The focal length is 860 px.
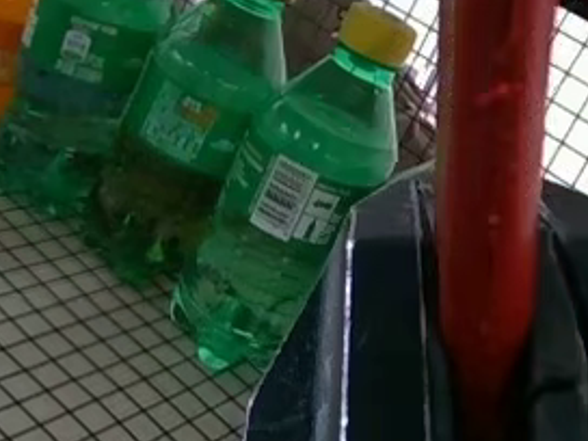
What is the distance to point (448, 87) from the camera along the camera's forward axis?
0.195ft

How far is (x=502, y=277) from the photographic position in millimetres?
63

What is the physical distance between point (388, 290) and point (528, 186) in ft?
0.048

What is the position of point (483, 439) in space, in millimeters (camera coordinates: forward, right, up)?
(69, 15, -18)

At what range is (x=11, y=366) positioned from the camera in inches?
12.70

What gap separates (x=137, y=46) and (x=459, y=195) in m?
0.334

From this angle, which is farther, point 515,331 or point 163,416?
point 163,416

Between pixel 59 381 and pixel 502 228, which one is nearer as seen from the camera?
pixel 502 228

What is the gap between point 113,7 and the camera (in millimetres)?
368

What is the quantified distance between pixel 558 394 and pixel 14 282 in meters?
0.331

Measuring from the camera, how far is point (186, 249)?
381 millimetres

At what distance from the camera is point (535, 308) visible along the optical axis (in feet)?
0.220

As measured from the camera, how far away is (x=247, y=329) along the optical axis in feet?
1.189

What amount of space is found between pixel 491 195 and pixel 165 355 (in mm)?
320

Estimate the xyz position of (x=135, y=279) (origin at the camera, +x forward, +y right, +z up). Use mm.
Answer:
(397, -70, -26)

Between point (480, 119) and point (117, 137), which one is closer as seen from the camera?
point (480, 119)

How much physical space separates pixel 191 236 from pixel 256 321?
49mm

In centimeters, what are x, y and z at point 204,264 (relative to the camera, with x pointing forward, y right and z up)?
(36.8, -3.6, -1.8)

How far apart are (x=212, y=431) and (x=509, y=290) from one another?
0.290 metres

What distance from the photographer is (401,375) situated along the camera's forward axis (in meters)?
0.062

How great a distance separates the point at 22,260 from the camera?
380 millimetres
